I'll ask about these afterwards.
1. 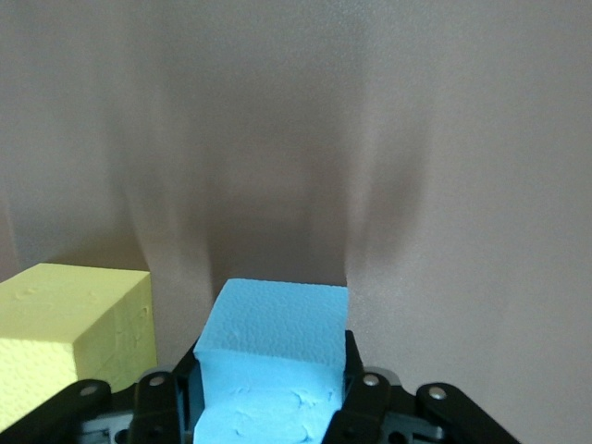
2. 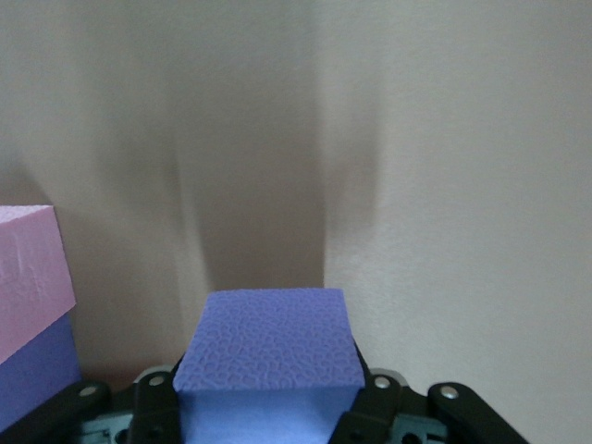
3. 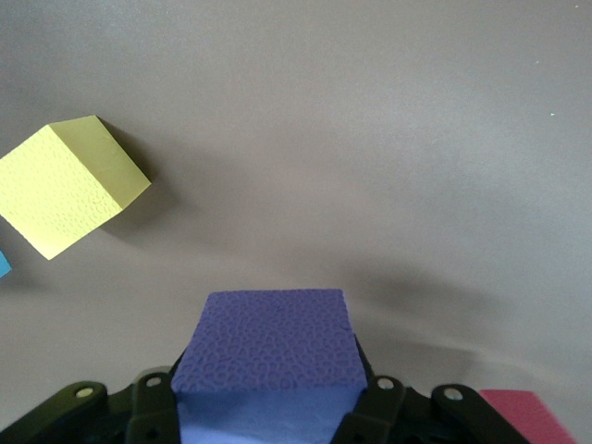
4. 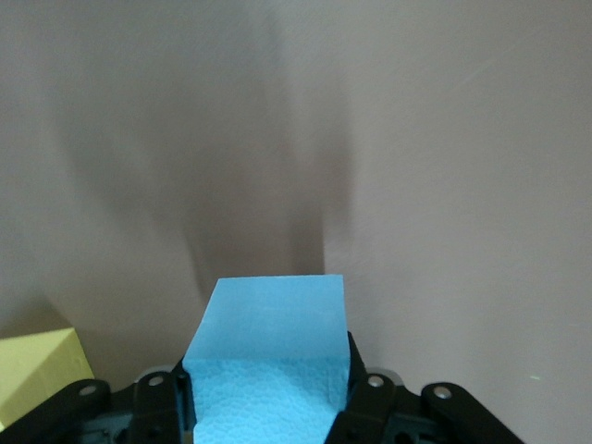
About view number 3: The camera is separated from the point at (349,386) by 0.106 metres.
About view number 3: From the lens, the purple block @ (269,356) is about 0.116 metres away.
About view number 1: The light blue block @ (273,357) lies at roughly 0.122 metres from the camera.
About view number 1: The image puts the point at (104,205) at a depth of 0.172 metres.
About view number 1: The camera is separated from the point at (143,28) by 0.149 metres.
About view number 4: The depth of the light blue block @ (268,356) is 0.125 metres.
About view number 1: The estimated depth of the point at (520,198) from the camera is 0.158 metres.
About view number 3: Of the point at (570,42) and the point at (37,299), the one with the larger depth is the point at (37,299).
